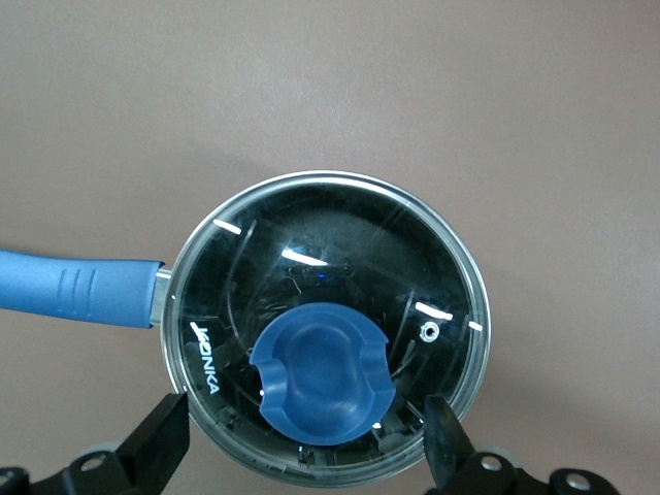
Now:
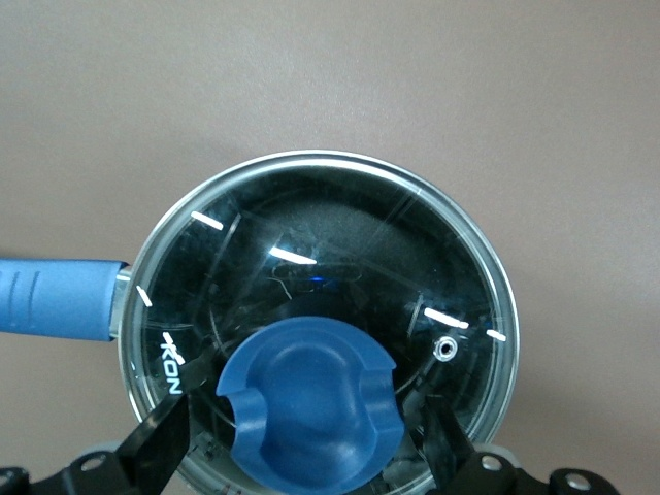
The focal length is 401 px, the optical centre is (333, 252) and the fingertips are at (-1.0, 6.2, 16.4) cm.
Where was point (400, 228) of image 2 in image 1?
[393, 233]
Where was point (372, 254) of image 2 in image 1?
[370, 255]
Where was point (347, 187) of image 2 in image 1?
[349, 200]
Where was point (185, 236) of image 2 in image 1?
[215, 240]
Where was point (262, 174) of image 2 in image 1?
[280, 190]
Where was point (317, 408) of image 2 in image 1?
[326, 375]
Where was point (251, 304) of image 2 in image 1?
[270, 296]
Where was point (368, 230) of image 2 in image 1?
[366, 234]
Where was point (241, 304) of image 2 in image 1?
[262, 297]
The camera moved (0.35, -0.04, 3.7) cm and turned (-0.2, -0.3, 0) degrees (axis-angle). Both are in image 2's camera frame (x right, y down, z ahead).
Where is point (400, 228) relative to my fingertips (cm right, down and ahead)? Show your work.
Match in image 1: (393, 233)
Lens distortion: small
With the camera's turn undone = (393, 233) rotated by (0.2, 0.3, 0) degrees = (395, 232)
Shift in x = 395 - 400 = -5 px, too small to triangulate
Depth by eye ≈ 17.3 cm
Right of the camera = (x - centre x) × depth / focal length = (400 - 333) × 17.3 / 401 = 2.9 cm
Down from the camera = (y - centre y) × depth / focal length = (228 - 252) × 17.3 / 401 = -1.0 cm
Offset = (right, down, depth) - fingertips = (2.9, -1.0, 17.3) - (-1.0, 6.2, 16.4) = (3.9, -7.2, 0.9) cm
Would the fingertips close on that exact spot? no
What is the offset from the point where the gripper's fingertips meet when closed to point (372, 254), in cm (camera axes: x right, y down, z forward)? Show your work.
Match in image 1: (370, 255)
Lens distortion: small
With the camera's turn undone = (370, 255) rotated by (0.2, 0.3, 0) degrees = (372, 254)
Shift in x = 372 - 372 = 0 px, too small to triangulate
Depth by eye ≈ 18.0 cm
Right of the camera = (x - centre x) × depth / focal length = (372 - 333) × 18.0 / 401 = 1.8 cm
Down from the camera = (y - centre y) × depth / focal length = (254 - 252) × 18.0 / 401 = 0.1 cm
Offset = (right, down, depth) - fingertips = (1.8, 0.1, 18.0) - (-1.0, 6.2, 16.4) = (2.8, -6.1, 1.6) cm
Would the fingertips close on that exact spot? no
